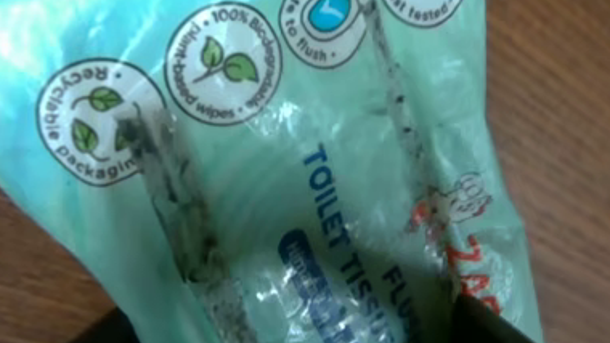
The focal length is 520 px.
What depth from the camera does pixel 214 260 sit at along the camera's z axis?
0.258 ft

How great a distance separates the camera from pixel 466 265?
93mm

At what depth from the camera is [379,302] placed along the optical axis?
0.09 m

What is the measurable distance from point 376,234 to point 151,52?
4.4 centimetres

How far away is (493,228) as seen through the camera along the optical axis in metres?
0.10

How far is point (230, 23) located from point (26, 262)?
5.7 centimetres

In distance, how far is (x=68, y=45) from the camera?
0.214ft

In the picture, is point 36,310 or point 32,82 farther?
point 36,310

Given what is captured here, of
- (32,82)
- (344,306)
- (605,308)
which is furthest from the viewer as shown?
(605,308)

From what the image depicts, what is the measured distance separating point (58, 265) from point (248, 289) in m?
0.04

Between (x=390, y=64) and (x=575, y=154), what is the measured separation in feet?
0.24

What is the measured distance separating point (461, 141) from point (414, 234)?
0.057 ft

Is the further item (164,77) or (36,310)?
(36,310)

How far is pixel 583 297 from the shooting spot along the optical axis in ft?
0.47

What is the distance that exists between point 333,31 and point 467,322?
5.2cm

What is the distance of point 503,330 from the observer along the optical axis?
79mm

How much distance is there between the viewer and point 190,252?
78mm

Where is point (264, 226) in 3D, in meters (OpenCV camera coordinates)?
(-0.006, 0.008, 0.079)

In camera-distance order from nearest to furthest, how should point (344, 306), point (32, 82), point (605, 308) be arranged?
point (32, 82), point (344, 306), point (605, 308)

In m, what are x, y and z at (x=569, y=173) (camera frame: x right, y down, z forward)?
(0.065, 0.000, 0.128)

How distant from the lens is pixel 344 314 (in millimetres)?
87

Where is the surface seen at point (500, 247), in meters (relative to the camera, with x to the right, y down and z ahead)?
(0.035, 0.014, 0.096)
